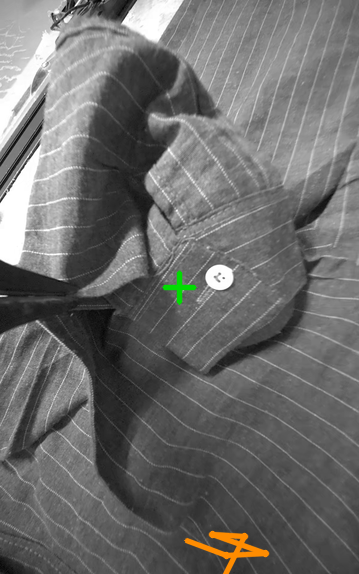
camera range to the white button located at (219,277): 9.2 cm
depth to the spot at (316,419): 10.2 cm
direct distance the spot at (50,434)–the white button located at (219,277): 16.5 cm
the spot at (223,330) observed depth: 10.0 cm
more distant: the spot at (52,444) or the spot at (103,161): the spot at (52,444)
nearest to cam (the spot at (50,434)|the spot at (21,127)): the spot at (50,434)
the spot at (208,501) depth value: 10.7 cm
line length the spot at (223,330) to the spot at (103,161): 9.5 cm
